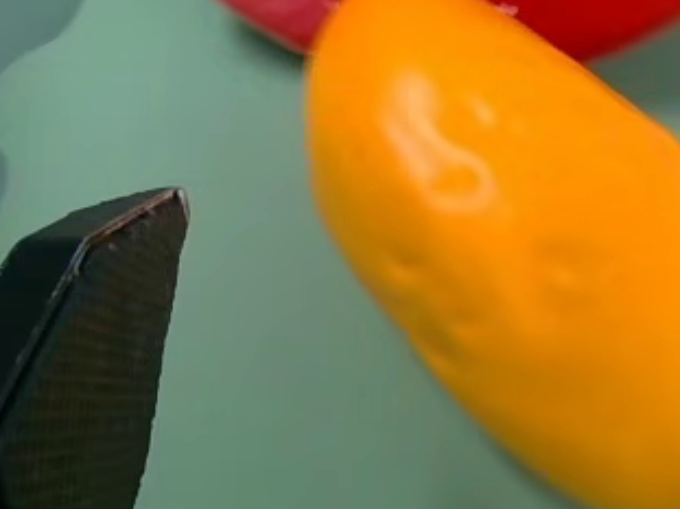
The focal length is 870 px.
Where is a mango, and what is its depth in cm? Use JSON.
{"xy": [556, 254], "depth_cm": 13.2}
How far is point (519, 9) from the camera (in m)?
0.194
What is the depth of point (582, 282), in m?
0.132
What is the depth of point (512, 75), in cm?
14.8
